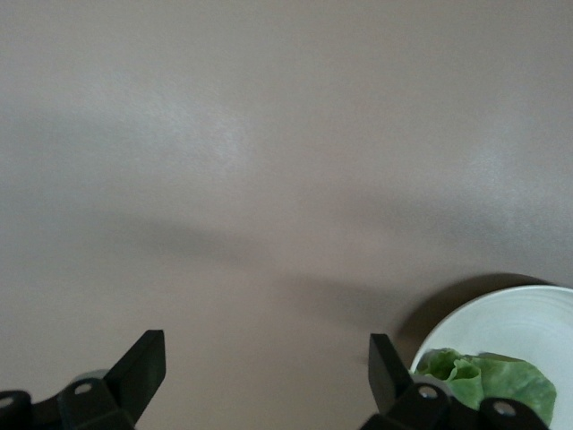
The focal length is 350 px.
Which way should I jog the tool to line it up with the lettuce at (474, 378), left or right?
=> Right
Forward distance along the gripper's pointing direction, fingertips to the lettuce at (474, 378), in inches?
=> 4.3 in
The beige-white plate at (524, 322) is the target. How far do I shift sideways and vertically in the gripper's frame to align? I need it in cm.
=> Right by 20.8 cm and down by 3.6 cm
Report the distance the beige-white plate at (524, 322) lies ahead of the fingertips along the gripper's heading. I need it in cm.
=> 12.3 cm
